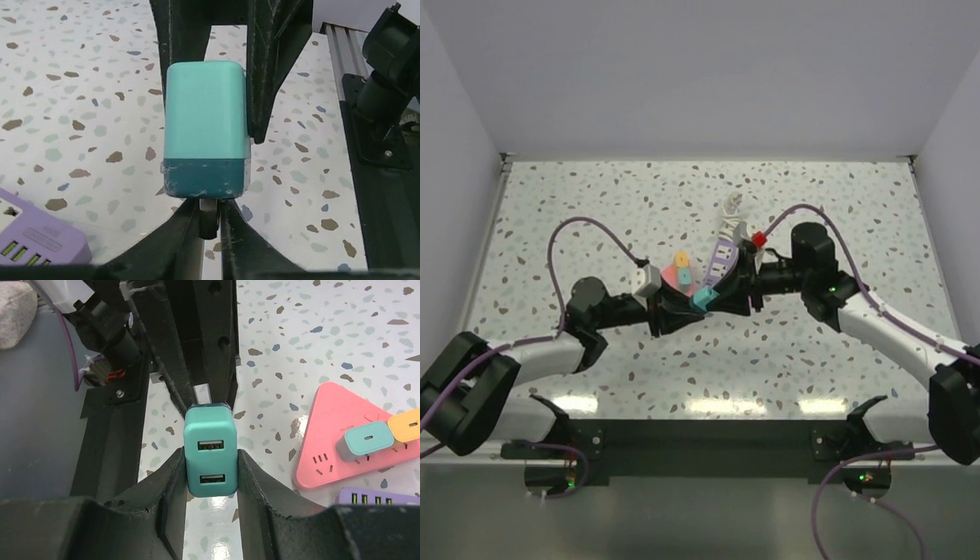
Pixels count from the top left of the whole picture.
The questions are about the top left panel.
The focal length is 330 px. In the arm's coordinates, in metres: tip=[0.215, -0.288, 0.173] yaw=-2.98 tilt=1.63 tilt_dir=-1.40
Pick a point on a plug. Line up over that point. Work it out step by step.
Plug: pixel (205, 129)
Going straight down, the gripper lands at: (211, 199)
Offset right in the picture: about -0.007 m
Offset up in the picture: about -0.010 m, ignoring height (the point only appears above the landing spot because of the viewpoint)
Picture right, in the arm's axes = (cos(yaw), sin(yaw)) = (cos(-2.98), sin(-2.98)) = (-0.987, -0.161)
Picture up, in the arm's axes = (-sin(yaw), cos(yaw)) = (0.161, -0.987)
Move = offset right * picture right + offset up * picture up = -0.007 * (-0.987, -0.161) + (-0.010) * (0.161, -0.987) = (0.005, 0.011) m
Goal = tip + move = (0.215, -0.288) + (0.005, 0.011) = (0.220, -0.277) m
Distance to move = sqrt(0.005^2 + 0.011^2) = 0.012 m
Already lined up (within 0.02 m)? 0.012 < 0.02, so yes
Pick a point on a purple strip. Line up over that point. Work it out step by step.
Purple strip: pixel (10, 223)
Going straight down, the gripper lands at: (211, 199)
Offset right in the picture: about -0.153 m
Offset up in the picture: about 0.055 m, ignoring height (the point only appears below the landing spot because of the viewpoint)
Picture right, in the arm's axes = (cos(yaw), sin(yaw)) = (cos(-2.98), sin(-2.98)) = (-0.987, -0.161)
Picture up, in the arm's axes = (-sin(yaw), cos(yaw)) = (0.161, -0.987)
Move = offset right * picture right + offset up * picture up = -0.153 * (-0.987, -0.161) + 0.055 * (0.161, -0.987) = (0.160, -0.030) m
Goal = tip + move = (0.215, -0.288) + (0.160, -0.030) = (0.375, -0.318) m
Distance to move = sqrt(0.160^2 + (-0.030)^2) = 0.163 m
Already lined up (within 0.02 m)? 0.163 >= 0.02, so no
